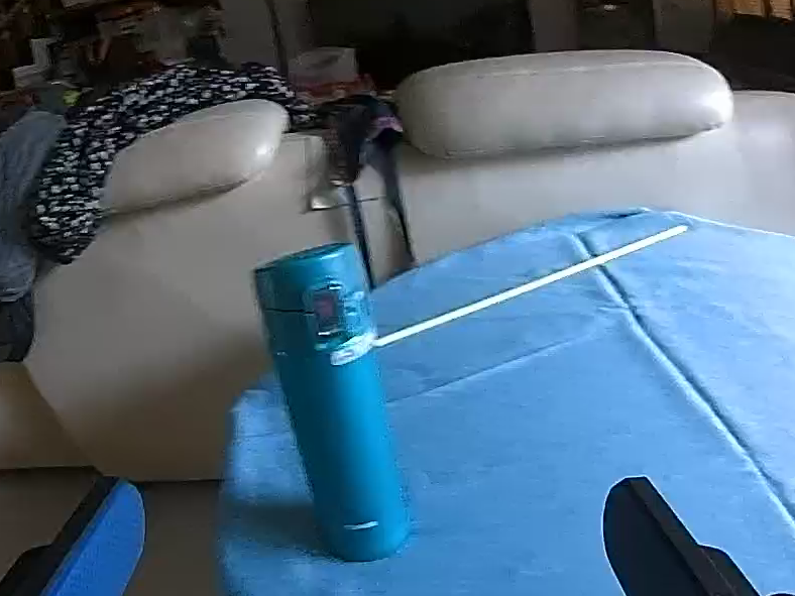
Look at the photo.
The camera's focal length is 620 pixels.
> Please tell me whether the teal flask at pixel x=336, y=409 or the blue cloth at pixel x=724, y=430 is farther from the camera.
blue cloth
> Please work out how wide the teal flask at pixel x=336, y=409 is. [centimetres]
5.8
